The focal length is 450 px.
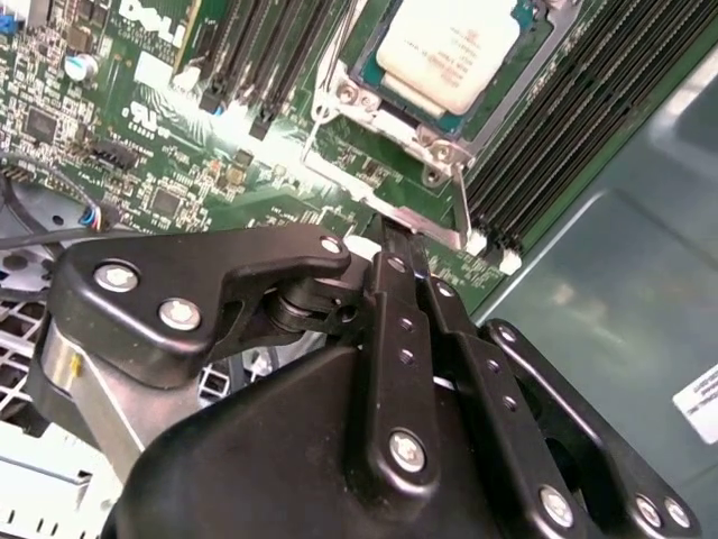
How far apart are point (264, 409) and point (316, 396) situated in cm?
1.0

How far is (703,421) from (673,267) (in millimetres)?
52

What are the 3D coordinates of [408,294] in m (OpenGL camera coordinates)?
(0.013, -0.007, -0.113)

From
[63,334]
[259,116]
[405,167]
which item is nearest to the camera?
[63,334]

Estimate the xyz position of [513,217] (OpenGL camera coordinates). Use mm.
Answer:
(72, 23, -205)

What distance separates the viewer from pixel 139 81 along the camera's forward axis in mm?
180

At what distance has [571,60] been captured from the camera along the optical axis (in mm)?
173

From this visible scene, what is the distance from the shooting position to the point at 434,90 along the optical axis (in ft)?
0.57

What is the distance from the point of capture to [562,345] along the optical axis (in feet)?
0.58

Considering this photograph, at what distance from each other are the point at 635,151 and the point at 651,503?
0.15m

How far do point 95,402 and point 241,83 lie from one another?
0.14 meters

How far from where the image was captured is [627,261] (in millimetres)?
166

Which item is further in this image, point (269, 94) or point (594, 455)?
point (269, 94)

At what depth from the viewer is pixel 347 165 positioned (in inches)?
7.79

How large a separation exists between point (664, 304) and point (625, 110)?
85 mm

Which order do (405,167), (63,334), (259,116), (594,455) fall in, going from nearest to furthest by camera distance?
1. (63,334)
2. (594,455)
3. (259,116)
4. (405,167)

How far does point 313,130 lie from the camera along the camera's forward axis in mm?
189

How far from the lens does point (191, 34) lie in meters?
0.14

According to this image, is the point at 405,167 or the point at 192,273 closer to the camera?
the point at 192,273

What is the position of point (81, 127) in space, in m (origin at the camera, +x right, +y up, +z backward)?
(-0.118, 0.060, -0.188)

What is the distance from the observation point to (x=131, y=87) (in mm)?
181

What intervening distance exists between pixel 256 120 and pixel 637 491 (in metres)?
0.16

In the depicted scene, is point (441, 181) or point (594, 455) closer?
point (594, 455)
